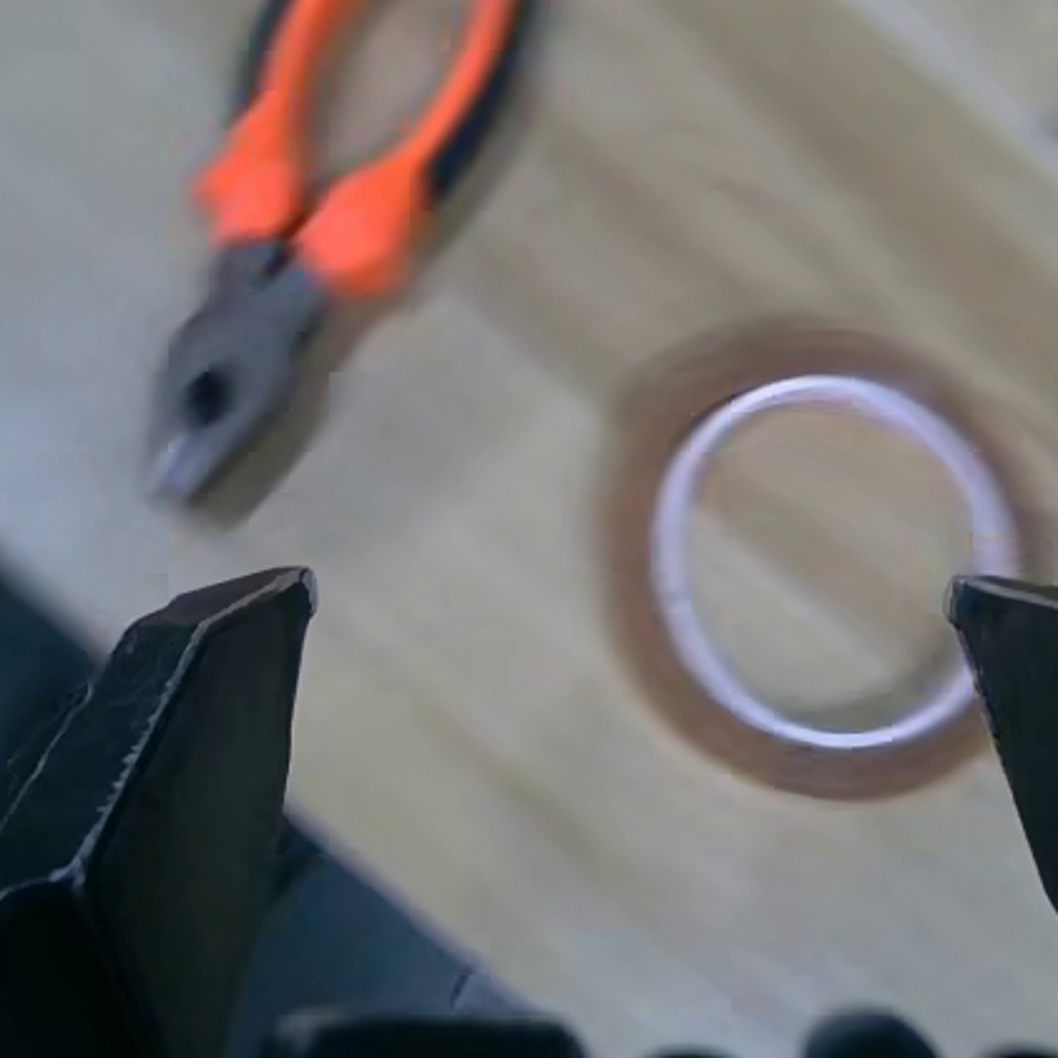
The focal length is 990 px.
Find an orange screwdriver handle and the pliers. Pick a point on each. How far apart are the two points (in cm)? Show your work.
Orange screwdriver handle: pixel (355, 242), depth ≈ 19.6 cm
Pliers: pixel (305, 252), depth ≈ 19.5 cm
Offset in the image plane ≈ 1.0 cm
Depth offset = 19.6 - 19.5 = 0.1 cm
Distance = √(offset in the image plane² + depth offset²) = √(1.0² + 0.1²) = 1.0 cm
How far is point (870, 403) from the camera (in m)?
0.222
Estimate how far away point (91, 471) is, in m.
0.184
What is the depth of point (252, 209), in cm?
19.4
